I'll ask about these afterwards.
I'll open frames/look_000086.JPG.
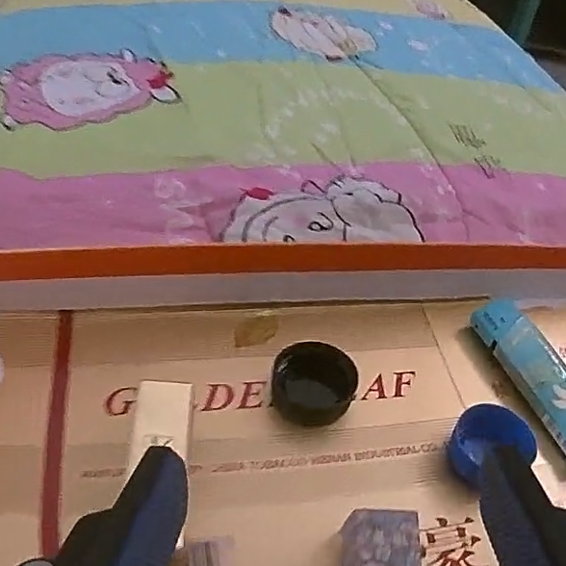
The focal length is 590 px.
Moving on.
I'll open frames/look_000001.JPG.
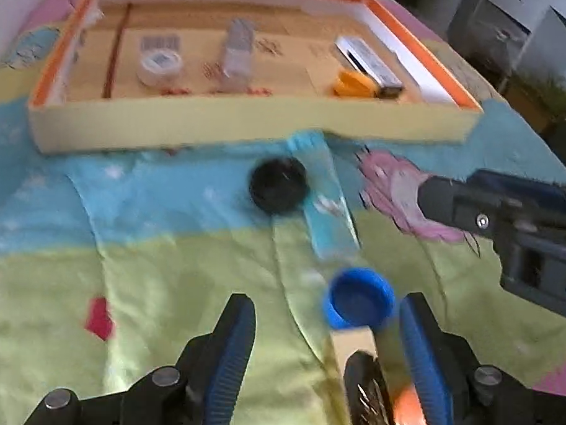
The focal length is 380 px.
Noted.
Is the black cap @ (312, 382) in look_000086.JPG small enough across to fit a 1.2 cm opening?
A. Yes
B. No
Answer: B
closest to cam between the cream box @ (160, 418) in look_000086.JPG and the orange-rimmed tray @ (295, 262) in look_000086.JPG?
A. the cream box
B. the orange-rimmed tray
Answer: A
